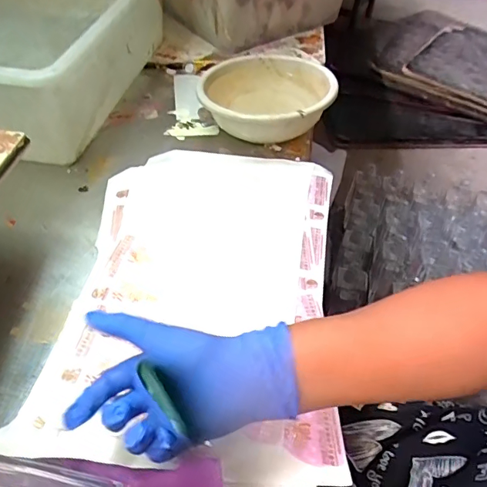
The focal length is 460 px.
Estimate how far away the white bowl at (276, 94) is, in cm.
66.5
